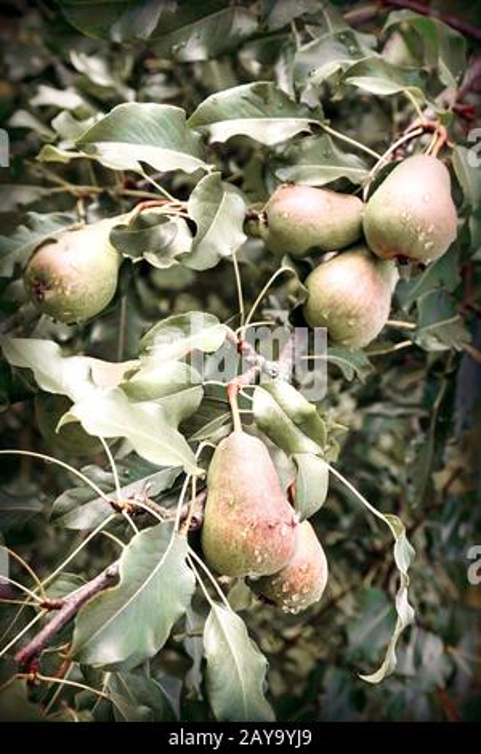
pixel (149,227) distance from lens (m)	0.97
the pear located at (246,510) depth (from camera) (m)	0.84
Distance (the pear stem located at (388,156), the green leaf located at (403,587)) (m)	0.28
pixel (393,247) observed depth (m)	0.95
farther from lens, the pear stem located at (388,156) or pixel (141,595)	pear stem located at (388,156)
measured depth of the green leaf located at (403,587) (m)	0.89
